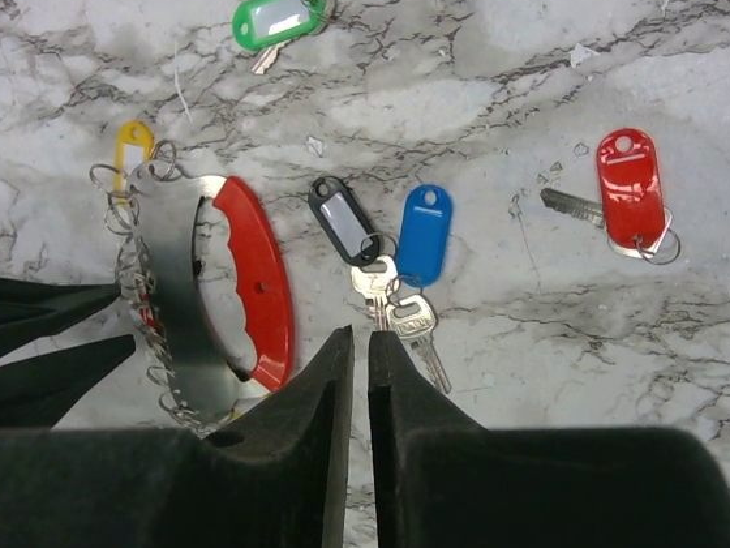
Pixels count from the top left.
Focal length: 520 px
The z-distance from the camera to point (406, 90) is 229 mm.
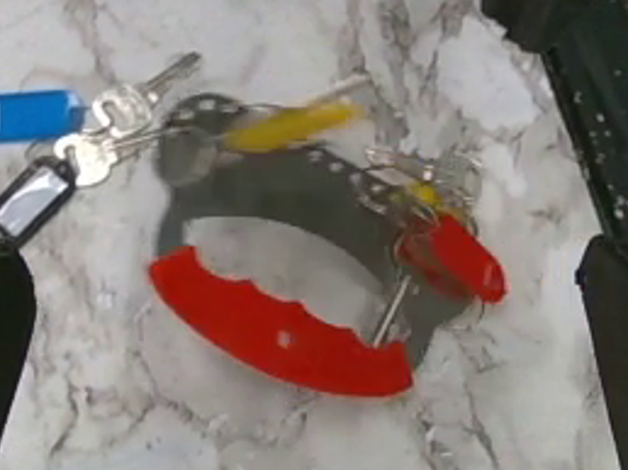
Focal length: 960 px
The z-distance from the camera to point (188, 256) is 396 mm.
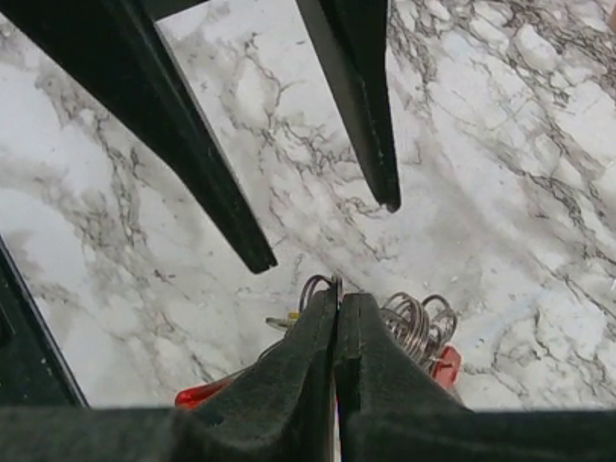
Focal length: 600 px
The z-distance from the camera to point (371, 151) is 151 mm.
